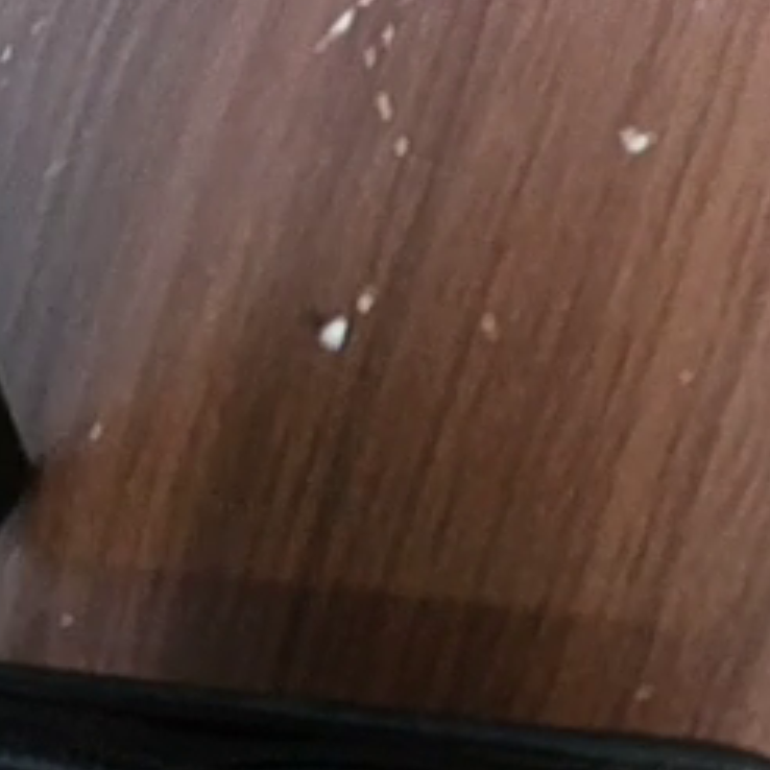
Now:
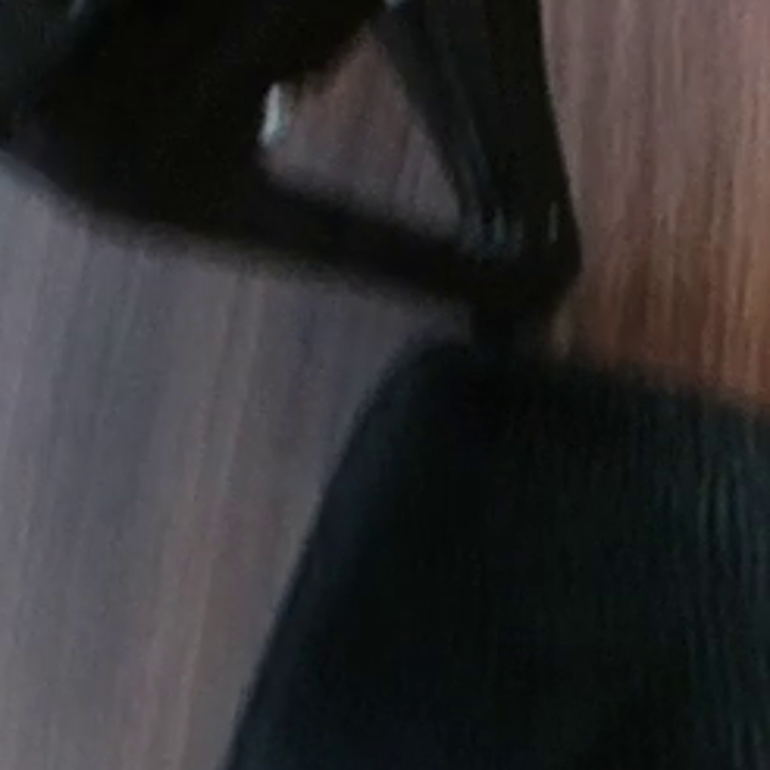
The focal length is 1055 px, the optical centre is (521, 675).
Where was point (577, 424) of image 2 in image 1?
moved
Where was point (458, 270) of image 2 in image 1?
moved
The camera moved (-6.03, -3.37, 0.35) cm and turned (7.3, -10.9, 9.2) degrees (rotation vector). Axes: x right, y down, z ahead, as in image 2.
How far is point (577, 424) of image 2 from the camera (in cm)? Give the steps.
Match in image 1: it moved, so can't triangulate
Depth by eye: about 12.9 cm
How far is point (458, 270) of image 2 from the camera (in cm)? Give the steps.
Match in image 1: it moved, so can't triangulate
Depth by eye: about 13.7 cm
